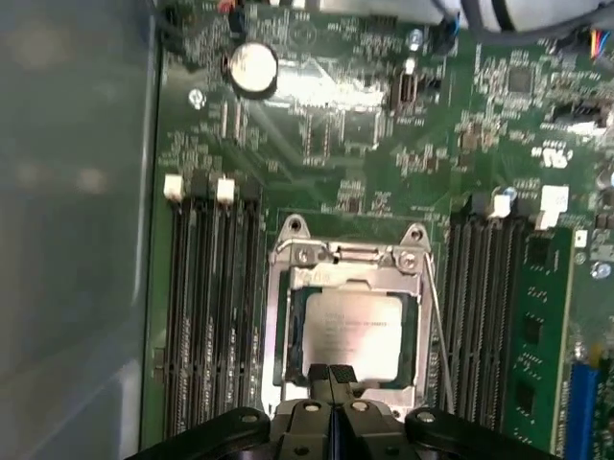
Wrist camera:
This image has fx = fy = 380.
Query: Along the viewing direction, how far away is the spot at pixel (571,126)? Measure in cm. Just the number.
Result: 18.0
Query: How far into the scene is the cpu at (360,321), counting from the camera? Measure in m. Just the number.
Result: 0.168
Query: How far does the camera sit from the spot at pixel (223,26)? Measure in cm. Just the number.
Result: 16.6
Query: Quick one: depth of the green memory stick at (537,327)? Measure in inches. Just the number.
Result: 6.3
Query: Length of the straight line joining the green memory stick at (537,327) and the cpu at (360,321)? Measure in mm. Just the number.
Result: 75
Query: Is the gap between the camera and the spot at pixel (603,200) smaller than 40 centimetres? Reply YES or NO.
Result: YES
